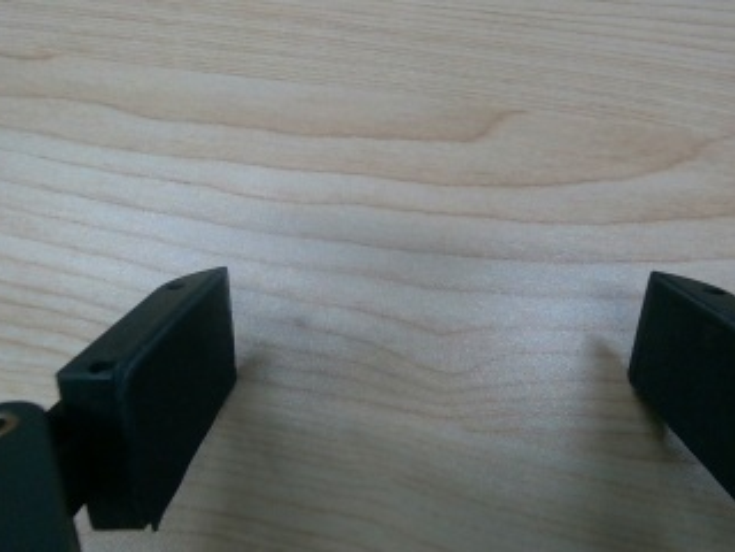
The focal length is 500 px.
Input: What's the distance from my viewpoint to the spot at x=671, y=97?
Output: about 0.152 m
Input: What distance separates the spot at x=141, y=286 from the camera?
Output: about 0.135 m
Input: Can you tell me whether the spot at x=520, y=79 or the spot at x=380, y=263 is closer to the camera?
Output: the spot at x=380, y=263
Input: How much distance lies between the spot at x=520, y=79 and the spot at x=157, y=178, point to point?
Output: about 0.115 m
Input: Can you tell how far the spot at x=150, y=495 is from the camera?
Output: about 0.070 m
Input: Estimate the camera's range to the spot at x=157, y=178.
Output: about 0.146 m
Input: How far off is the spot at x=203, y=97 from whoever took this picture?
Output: about 0.155 m
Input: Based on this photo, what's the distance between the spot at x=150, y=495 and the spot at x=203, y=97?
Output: about 0.123 m
